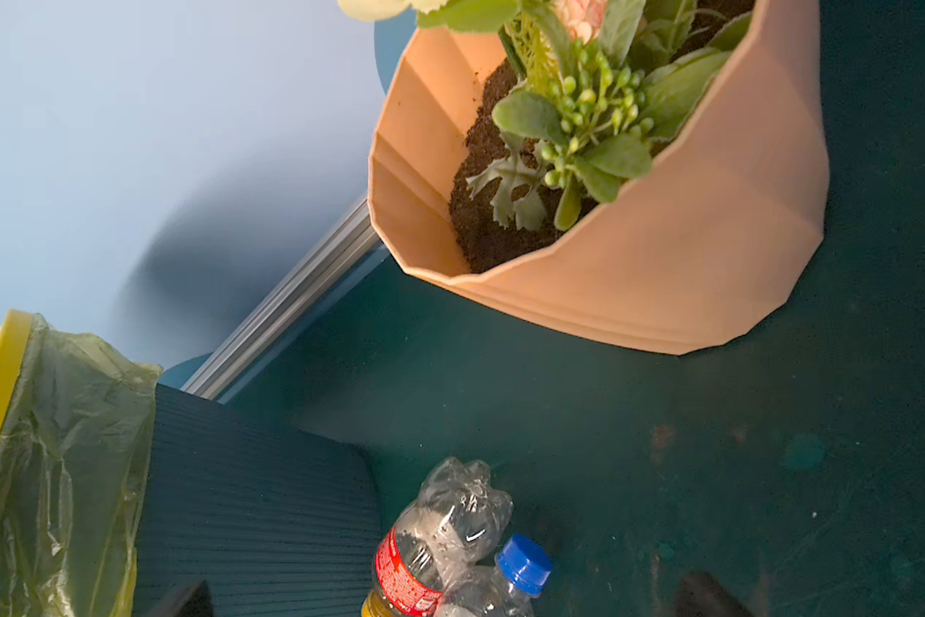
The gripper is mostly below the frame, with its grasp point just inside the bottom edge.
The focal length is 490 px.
[INFO] offset to the peach flower pot at 682,260, gripper frame: right: 10 cm, up: 2 cm, forward: 11 cm
